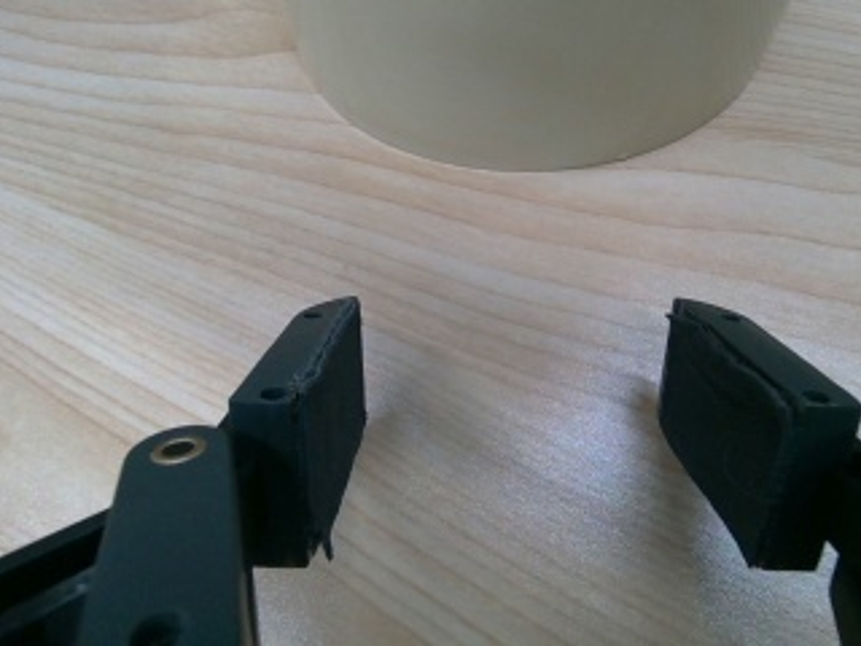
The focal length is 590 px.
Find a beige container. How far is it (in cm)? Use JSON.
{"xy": [496, 84], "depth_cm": 12.4}
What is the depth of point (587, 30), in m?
0.112
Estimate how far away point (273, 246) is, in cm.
13.2
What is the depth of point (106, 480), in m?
0.107
